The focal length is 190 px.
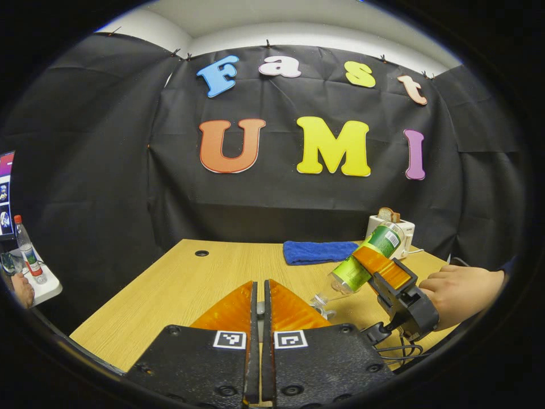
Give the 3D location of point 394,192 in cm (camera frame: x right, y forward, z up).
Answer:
(57.3, 70.6, 6.8)

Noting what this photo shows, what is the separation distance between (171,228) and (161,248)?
5.31 inches

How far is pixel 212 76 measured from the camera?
2.371 ft

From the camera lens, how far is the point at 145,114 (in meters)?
0.632

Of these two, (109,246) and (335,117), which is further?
(335,117)

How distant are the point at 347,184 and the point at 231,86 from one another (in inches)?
30.99

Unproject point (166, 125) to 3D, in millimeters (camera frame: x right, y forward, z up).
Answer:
(-514, 708, 454)

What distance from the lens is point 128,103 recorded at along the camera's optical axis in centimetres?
51.1

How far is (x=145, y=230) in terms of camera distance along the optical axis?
690 millimetres

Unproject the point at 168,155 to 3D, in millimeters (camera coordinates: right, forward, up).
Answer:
(-480, 717, 262)

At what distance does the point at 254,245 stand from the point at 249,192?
0.807 feet

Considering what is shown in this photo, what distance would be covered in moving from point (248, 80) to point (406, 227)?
1026mm

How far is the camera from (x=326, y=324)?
0.075m

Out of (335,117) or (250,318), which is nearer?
(250,318)

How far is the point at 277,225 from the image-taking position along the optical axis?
0.740m

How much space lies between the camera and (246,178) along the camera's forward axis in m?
0.733

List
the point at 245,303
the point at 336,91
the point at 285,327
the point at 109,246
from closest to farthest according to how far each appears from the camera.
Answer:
the point at 285,327 < the point at 245,303 < the point at 109,246 < the point at 336,91

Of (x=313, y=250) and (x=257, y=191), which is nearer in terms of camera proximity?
(x=313, y=250)

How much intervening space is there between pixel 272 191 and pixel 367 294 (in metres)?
0.545

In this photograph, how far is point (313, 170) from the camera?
724mm

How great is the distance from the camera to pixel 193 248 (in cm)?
64.4

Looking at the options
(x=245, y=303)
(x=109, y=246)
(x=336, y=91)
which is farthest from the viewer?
(x=336, y=91)

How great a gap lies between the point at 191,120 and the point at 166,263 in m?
0.726
